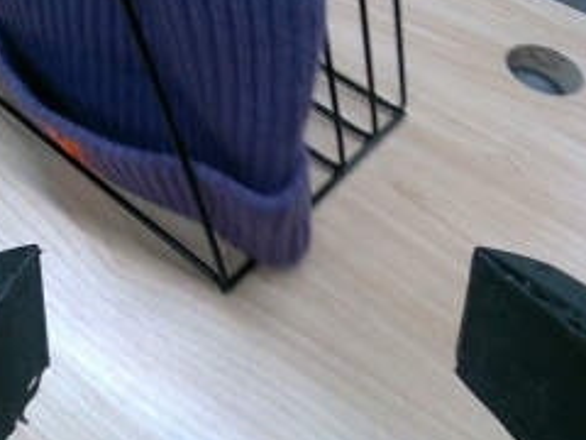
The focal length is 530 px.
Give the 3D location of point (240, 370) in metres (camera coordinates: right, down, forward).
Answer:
(-0.022, 0.062, 0.217)

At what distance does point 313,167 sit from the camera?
290mm

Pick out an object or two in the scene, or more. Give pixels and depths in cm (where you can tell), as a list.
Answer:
- beanie [179,57]: 17.8 cm
- rack [355,130]: 30.8 cm
- small orange tag [62,145]

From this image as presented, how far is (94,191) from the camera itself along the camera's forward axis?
9.94 inches

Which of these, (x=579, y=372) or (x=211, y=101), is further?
(x=211, y=101)

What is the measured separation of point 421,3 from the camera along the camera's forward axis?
399 millimetres

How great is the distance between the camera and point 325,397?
0.219m

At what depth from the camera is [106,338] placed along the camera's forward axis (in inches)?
8.34

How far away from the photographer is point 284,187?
0.203 metres

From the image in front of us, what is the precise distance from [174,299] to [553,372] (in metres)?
0.172

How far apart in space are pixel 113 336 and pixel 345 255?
0.376 feet

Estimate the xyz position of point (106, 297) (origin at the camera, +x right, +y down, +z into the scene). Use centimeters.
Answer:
(-8.2, 3.4, 22.2)

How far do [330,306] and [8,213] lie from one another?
157 mm

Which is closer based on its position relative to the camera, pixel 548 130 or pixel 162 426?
pixel 162 426

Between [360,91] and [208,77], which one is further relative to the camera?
[360,91]

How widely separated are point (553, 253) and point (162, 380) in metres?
0.203

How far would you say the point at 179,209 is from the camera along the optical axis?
0.225 metres

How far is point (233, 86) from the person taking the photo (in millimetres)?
178
